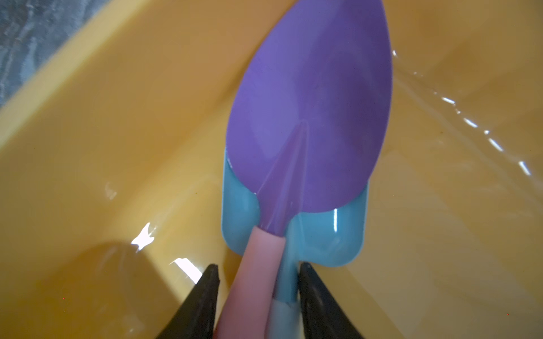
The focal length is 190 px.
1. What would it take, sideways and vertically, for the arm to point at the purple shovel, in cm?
right by 2.0; up by 6.6
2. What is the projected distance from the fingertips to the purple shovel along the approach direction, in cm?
2.8
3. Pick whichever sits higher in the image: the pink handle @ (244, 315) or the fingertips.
the fingertips
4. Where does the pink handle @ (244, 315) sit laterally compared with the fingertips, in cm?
left by 0.8
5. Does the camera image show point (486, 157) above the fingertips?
yes
